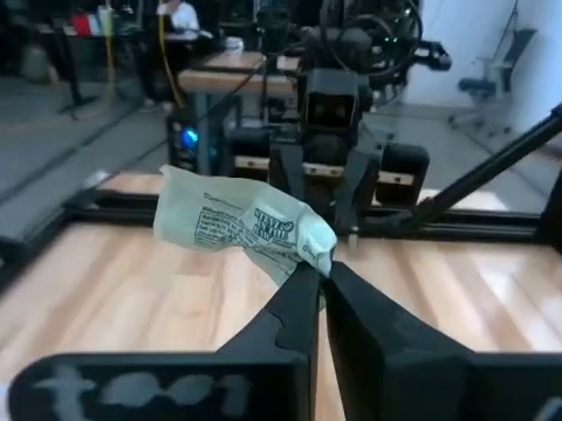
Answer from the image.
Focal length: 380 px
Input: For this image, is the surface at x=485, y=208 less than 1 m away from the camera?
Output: Yes
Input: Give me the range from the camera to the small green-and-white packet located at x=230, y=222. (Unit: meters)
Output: Looks like 0.120 m.
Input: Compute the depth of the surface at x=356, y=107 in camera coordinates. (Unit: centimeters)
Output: The depth is 33.5 cm.
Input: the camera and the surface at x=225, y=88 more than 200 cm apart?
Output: No
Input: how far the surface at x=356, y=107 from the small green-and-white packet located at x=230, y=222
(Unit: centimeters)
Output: Close to 24.9 cm.
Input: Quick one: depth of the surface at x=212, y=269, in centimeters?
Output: Its depth is about 48.3 cm.
